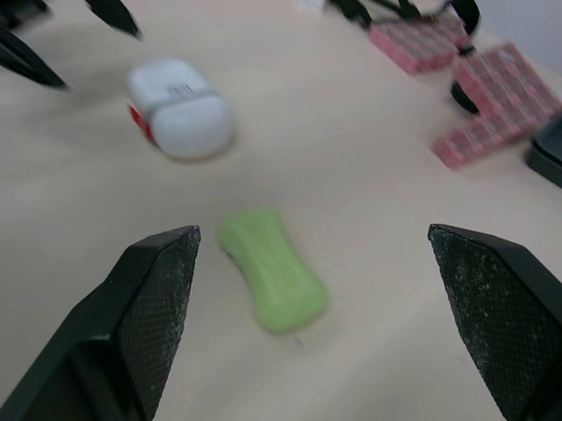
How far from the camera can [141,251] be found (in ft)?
0.238

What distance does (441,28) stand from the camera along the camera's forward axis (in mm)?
434

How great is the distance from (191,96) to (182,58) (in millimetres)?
91

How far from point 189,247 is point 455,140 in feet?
0.875

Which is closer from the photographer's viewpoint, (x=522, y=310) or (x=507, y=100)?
(x=522, y=310)

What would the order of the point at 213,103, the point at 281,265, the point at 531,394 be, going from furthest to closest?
the point at 213,103, the point at 281,265, the point at 531,394

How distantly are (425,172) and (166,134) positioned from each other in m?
0.217

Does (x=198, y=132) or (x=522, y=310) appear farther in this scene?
(x=198, y=132)

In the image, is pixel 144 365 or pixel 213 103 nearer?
pixel 144 365

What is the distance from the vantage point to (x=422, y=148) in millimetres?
314

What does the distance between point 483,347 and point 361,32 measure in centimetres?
47.2

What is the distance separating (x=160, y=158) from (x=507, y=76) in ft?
1.058

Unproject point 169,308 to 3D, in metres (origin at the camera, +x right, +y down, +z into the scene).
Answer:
(-0.026, 0.022, 0.078)

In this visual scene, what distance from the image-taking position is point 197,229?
0.103 meters

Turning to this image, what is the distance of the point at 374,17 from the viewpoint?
46.7 cm

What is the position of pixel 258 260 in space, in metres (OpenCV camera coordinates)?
(-0.015, 0.029, 0.205)

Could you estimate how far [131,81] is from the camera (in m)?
0.286

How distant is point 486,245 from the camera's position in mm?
75

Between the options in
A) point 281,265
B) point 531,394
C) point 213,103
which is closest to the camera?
point 531,394

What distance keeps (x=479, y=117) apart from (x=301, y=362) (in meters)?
0.257

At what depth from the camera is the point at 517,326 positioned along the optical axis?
6.5cm

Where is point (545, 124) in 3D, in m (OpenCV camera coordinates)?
(0.238, -0.079, 0.306)

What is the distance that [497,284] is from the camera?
7.0 centimetres
